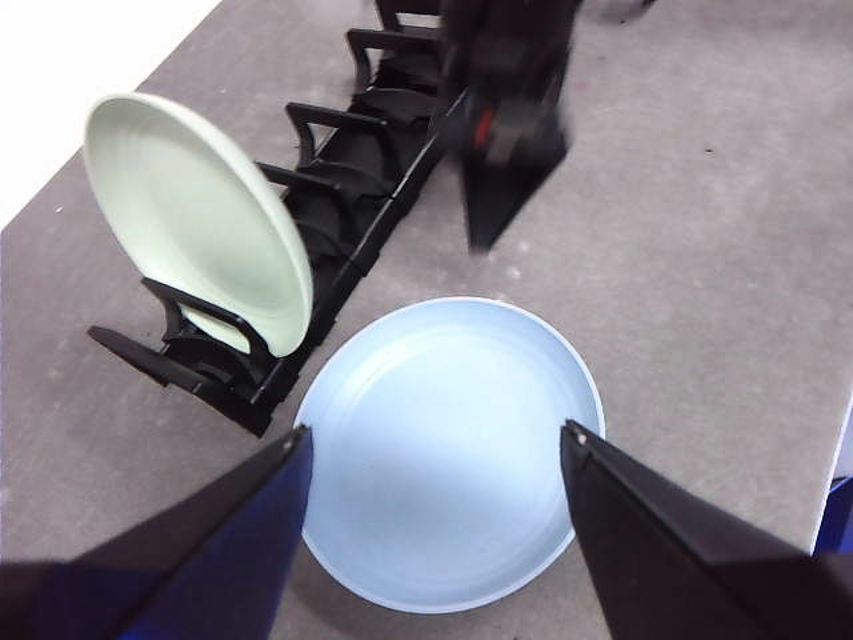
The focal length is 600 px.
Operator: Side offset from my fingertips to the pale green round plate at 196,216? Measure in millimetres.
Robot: Left 172 millimetres.
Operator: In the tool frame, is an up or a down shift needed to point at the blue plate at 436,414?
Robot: Down.
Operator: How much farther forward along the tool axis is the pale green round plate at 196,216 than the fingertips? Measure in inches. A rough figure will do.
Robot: Around 13 inches.
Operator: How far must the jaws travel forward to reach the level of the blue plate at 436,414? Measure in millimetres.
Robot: Around 241 millimetres.
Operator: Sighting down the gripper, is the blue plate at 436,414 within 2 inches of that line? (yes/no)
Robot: No.
